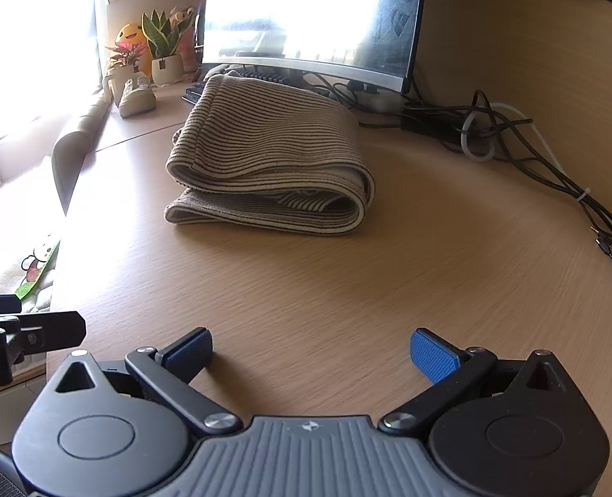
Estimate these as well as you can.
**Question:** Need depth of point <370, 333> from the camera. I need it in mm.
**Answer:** 147 mm

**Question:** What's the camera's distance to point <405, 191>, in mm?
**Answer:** 268 mm

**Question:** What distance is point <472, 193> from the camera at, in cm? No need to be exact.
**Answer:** 28 cm

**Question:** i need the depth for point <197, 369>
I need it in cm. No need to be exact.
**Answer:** 11 cm

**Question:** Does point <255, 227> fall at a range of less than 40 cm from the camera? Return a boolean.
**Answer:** true

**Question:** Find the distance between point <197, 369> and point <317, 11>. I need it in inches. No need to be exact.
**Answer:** 16 in

